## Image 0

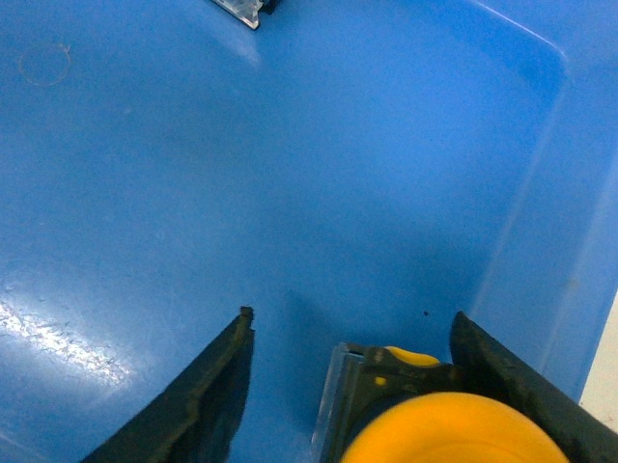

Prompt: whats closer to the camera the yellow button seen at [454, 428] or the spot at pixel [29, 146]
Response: yellow button seen at [454, 428]

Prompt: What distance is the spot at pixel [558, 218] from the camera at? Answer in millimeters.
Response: 122

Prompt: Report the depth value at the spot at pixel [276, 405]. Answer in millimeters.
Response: 118

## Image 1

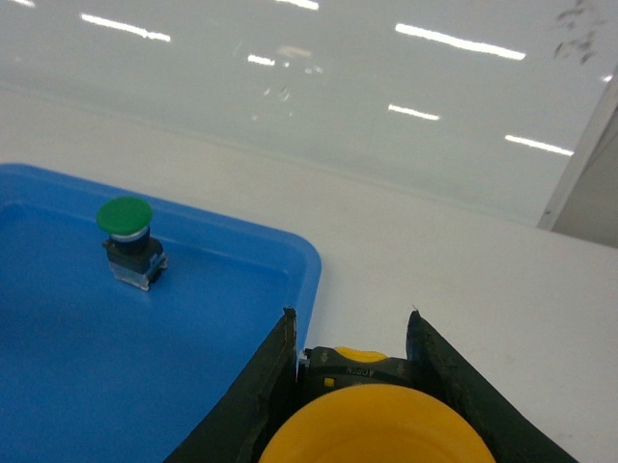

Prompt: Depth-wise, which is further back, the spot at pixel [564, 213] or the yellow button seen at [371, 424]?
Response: spot at pixel [564, 213]

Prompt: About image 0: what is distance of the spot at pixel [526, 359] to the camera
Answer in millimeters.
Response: 106

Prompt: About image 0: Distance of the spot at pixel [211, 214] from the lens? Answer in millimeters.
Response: 127

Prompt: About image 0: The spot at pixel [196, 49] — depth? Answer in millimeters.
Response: 137

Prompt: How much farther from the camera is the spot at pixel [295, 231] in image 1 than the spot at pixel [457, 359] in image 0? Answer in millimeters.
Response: 308

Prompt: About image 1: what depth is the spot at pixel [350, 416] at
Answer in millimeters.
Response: 64

